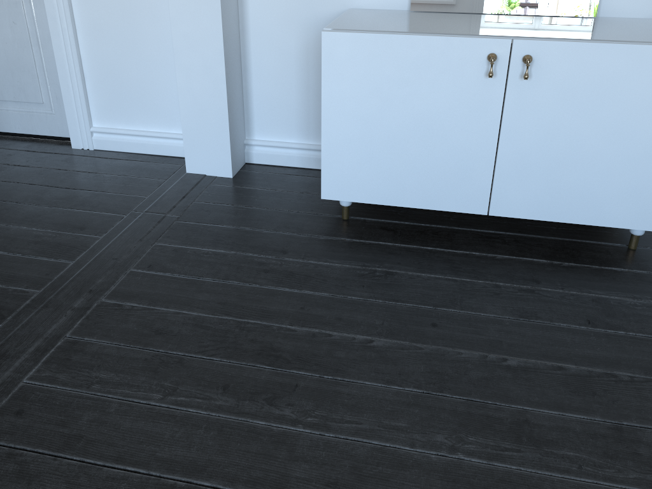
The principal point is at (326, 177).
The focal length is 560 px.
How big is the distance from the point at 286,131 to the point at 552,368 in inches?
61.7

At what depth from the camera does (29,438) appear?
1247 mm

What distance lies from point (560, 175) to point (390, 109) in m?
0.60

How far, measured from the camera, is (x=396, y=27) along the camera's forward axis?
593cm

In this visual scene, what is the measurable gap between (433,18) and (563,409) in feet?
17.2

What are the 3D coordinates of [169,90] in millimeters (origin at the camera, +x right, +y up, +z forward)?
(-743, 412, 2654)

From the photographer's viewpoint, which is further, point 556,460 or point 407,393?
point 407,393

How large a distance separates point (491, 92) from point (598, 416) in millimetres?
972

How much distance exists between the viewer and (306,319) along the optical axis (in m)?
1.63

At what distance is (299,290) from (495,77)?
92cm

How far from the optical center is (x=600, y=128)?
5.82 ft

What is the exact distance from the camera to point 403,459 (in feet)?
3.95

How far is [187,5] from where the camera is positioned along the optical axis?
2.26 metres

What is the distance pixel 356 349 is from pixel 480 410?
0.35 m

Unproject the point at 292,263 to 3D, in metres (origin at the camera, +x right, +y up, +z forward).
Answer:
(-0.11, -0.29, 1.90)

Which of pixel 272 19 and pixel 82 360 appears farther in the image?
pixel 272 19

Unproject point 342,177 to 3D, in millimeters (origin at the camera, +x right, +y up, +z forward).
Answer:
(59, 1, 2028)

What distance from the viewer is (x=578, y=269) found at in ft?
6.15

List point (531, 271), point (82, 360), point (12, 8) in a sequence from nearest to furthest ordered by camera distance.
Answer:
point (82, 360) < point (531, 271) < point (12, 8)

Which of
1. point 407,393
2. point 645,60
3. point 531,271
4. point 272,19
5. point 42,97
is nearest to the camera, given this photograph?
point 407,393

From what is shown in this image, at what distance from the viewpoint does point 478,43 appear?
175cm

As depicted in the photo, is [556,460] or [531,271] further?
[531,271]

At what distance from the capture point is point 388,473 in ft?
3.85
